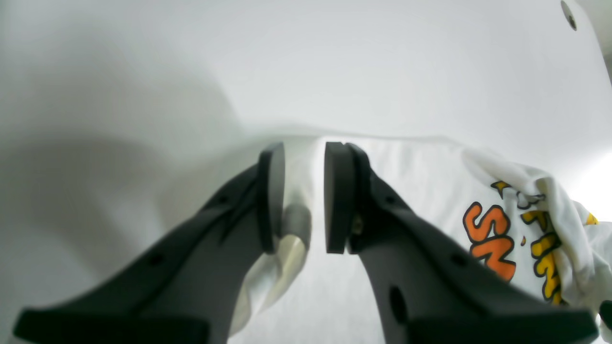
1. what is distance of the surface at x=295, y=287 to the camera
About 0.163 m.
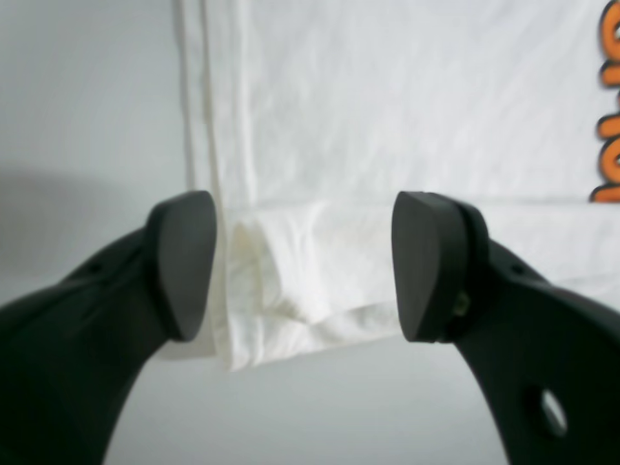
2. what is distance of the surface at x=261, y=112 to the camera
About 0.174 m.
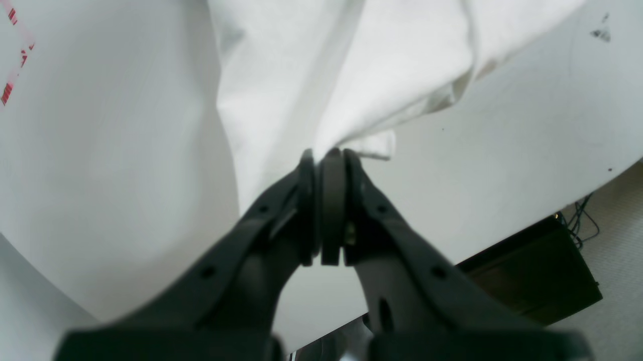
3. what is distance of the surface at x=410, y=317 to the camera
About 0.064 m.
